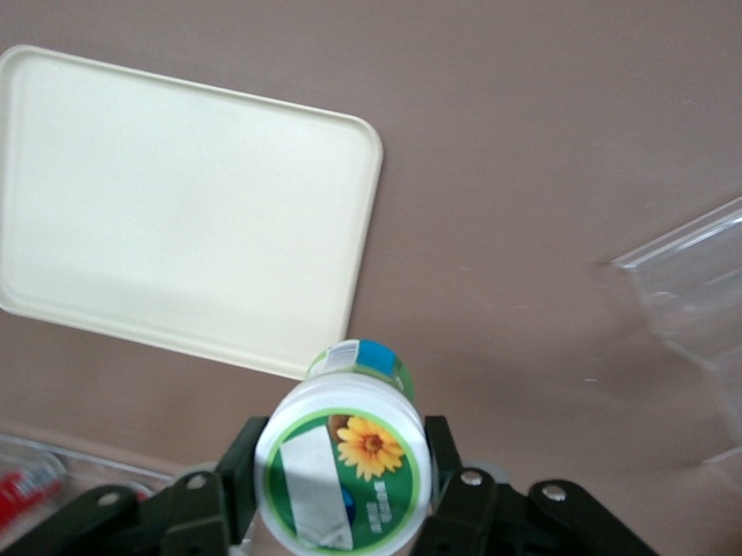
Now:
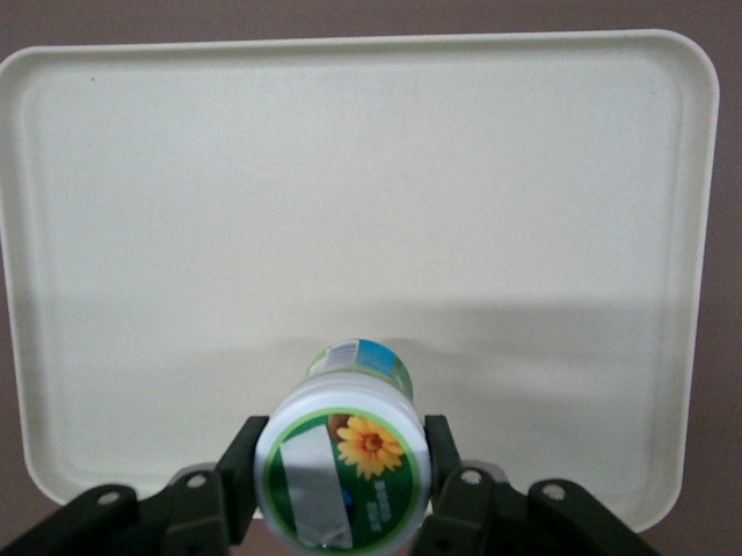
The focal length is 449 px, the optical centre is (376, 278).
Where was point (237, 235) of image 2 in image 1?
[126, 175]
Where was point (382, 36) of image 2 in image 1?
[222, 83]
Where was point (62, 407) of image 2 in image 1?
[8, 252]
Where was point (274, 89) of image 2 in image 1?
[160, 98]
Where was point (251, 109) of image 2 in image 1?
[145, 106]
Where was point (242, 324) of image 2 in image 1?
[122, 225]
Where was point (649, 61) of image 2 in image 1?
[357, 130]
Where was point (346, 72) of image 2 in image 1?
[200, 98]
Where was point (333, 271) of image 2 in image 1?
[176, 206]
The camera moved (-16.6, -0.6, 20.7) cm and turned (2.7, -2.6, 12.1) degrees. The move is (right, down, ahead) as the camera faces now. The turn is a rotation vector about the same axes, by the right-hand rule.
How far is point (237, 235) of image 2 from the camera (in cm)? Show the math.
In image 1: (126, 175)
Lens distortion: small
With the camera's turn undone = (126, 175) rotated by (-2.7, 2.6, -12.1) degrees = (140, 250)
Parallax in x = 140 - 237 = -97 px
Pixels from centre = 140 - 376 = -236 px
Depth = (focal length · move right - pixels from centre · move ahead) / parallax = (449 · (-16.6) - (-236) · 20.7) / (-97) = (-7453.4 - (-4885.2)) / (-97) = -2568.2 / (-97) = 26.5 cm
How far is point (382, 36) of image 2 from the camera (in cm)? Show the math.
In image 1: (222, 83)
Lens distortion: small
With the camera's turn undone = (222, 83) rotated by (-2.7, 2.6, -12.1) degrees = (213, 143)
Parallax in x = 213 - 382 = -169 px
Pixels from centre = 213 - 376 = -163 px
Depth = (focal length · move right - pixels from centre · move ahead) / parallax = (449 · (-16.6) - (-163) · 20.7) / (-169) = (-7453.4 - (-3374.1)) / (-169) = -4079.3 / (-169) = 24.1 cm
